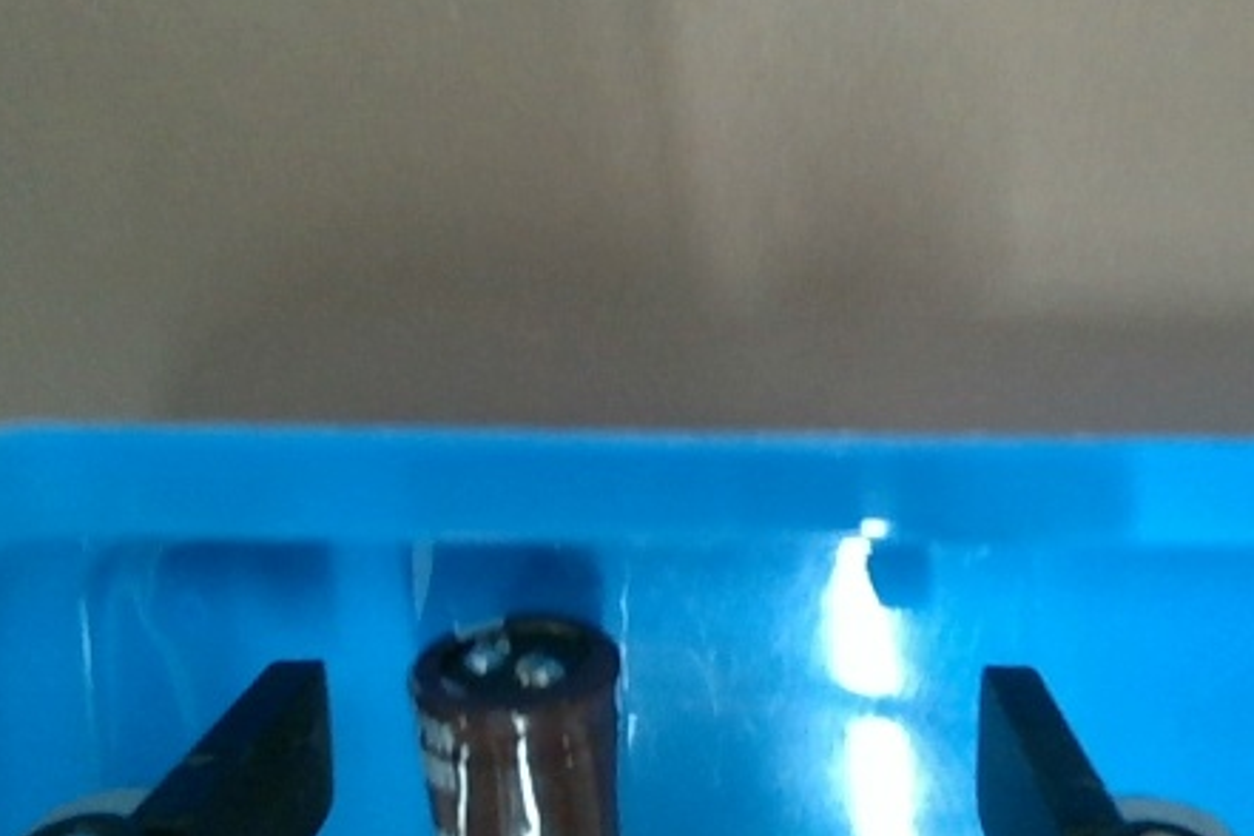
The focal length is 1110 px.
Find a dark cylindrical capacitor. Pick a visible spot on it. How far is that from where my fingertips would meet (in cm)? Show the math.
Where the fingertips would meet: pixel (653, 730), depth ≈ 16.4 cm
Dark cylindrical capacitor: pixel (516, 698), depth ≈ 14.7 cm
Forward = object depth − fingertip depth = 14.7 − 16.4 = -1.7 cm
Right of the fingertips ≈ -1.7 cm
Down from the fingertips ≈ -1.1 cm
Straight-line distance = √(forward² + right² + down²) = √((-1.7)² + (-1.7)² + (-1.1)²) = 2.6 cm
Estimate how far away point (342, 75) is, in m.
0.158
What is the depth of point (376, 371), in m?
0.165
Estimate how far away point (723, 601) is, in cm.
17.2
